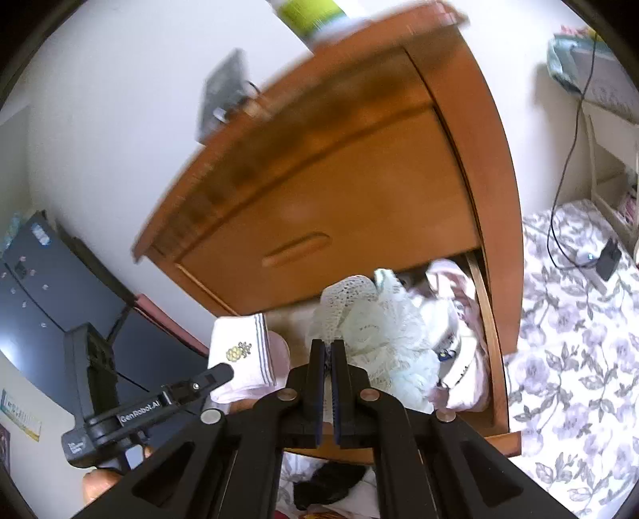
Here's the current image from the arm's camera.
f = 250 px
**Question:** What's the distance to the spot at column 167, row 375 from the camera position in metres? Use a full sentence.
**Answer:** The spot at column 167, row 375 is at a depth of 1.270 metres.

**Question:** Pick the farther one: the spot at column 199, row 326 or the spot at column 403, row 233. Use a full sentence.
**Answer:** Of the spot at column 199, row 326 and the spot at column 403, row 233, the one sitting further away is the spot at column 199, row 326.

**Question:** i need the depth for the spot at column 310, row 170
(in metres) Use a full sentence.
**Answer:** Judging by eye, the spot at column 310, row 170 is 0.218 metres from the camera.

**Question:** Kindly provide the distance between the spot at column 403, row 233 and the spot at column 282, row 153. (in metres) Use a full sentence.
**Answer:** Measured point to point, the spot at column 403, row 233 and the spot at column 282, row 153 are 0.150 metres apart.

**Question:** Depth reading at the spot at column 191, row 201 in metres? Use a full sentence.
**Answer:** The photo places the spot at column 191, row 201 at a depth of 0.256 metres.

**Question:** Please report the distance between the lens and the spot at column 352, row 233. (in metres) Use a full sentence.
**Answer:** Measured from the camera, the spot at column 352, row 233 is 0.266 metres away.

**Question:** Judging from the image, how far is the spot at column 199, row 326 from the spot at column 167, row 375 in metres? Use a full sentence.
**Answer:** The estimated distance from the spot at column 167, row 375 to the spot at column 199, row 326 is 0.411 metres.

